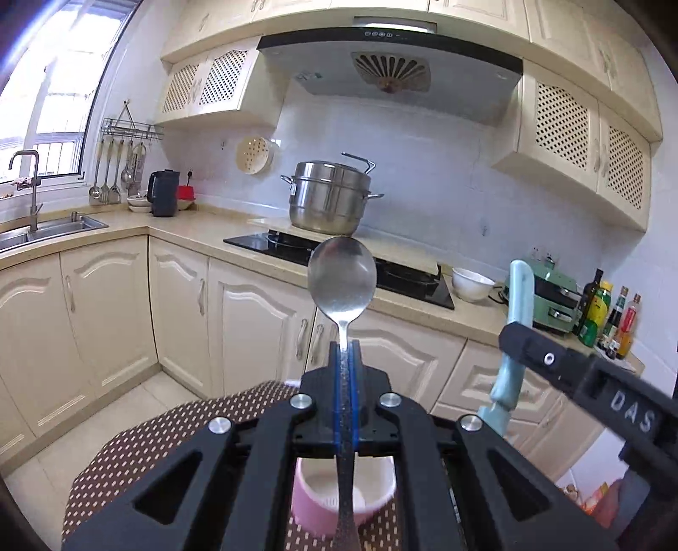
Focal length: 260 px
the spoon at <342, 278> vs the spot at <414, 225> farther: the spot at <414, 225>
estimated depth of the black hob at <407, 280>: 32.8 in
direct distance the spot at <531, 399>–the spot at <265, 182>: 59.2 in
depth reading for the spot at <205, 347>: 35.8 in
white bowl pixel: <471, 283>
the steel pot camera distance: 33.2 in
